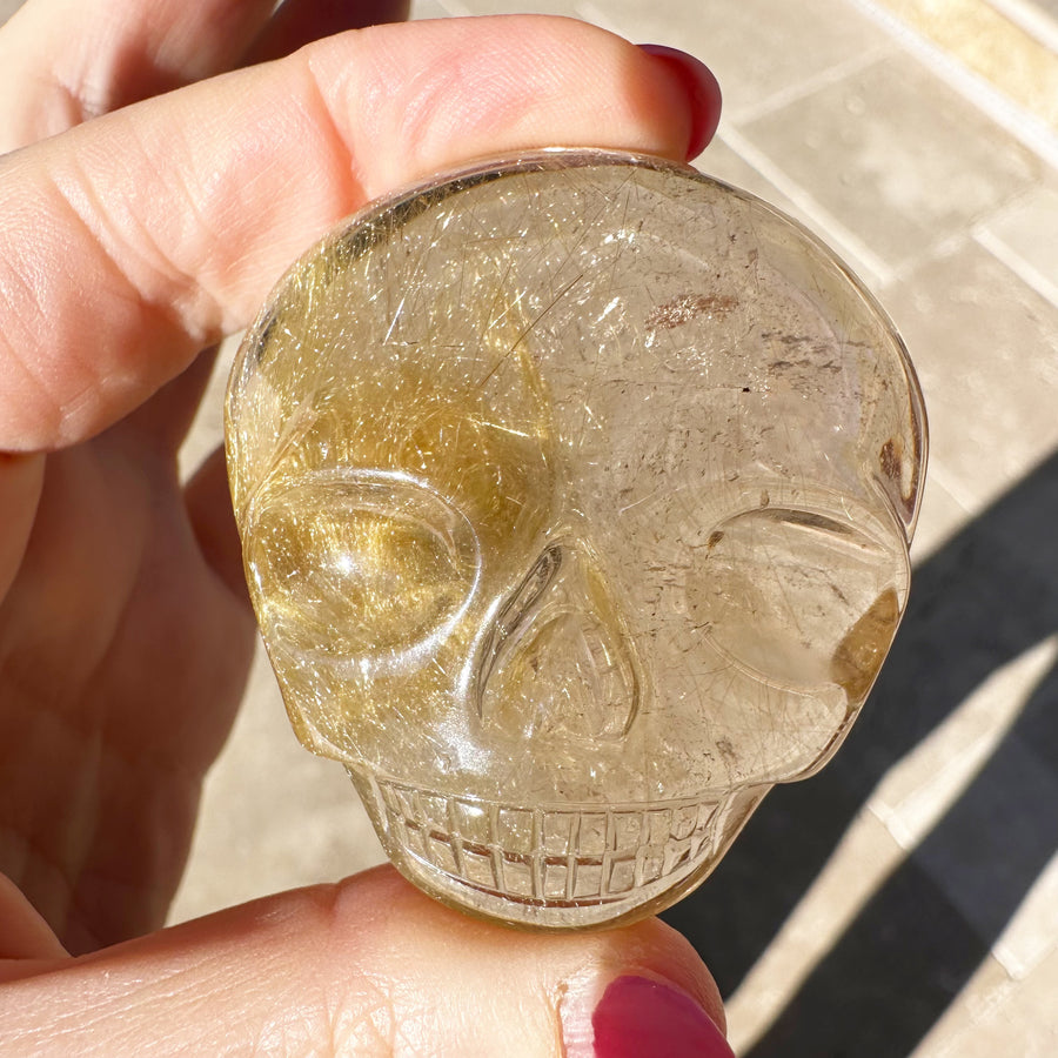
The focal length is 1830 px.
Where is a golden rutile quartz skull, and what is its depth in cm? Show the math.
Location: (574, 522)
Endpoints: (556, 922), (591, 152)
Span in pixels = √((591 - 556)² + (922 - 152)²) = 771 px
Physical span ≈ 6.2 cm
Distance = focal length × physical span / span in pixels = 1830 × 6.2 / 771 = 14.7 cm
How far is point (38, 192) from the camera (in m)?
0.18
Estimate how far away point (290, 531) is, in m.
0.15
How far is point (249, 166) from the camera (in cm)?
18.6
